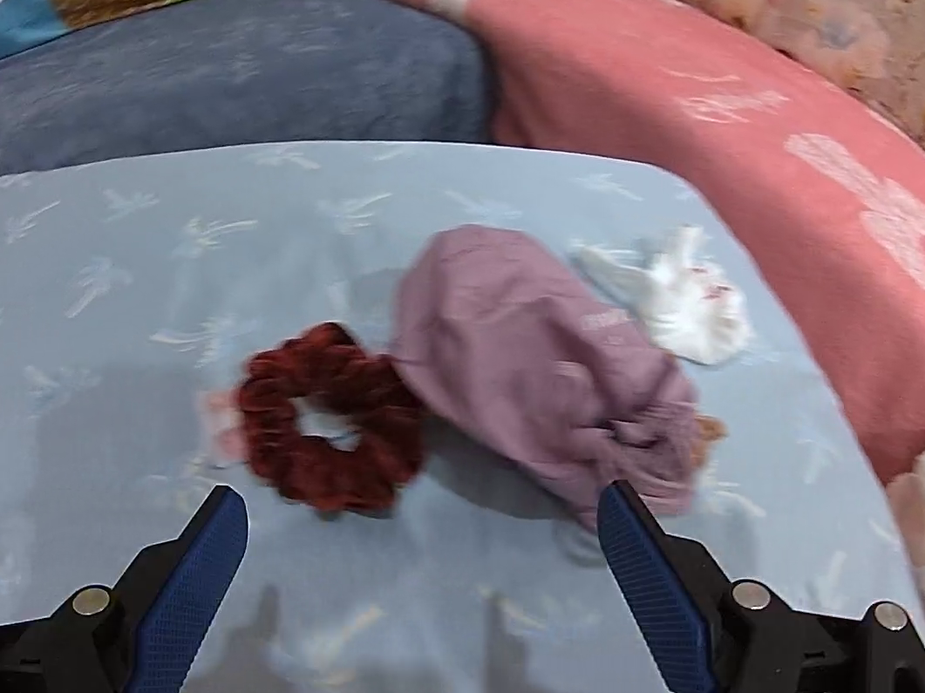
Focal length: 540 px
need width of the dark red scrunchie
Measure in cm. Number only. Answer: 7.4
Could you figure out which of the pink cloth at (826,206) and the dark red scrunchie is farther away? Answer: pink cloth
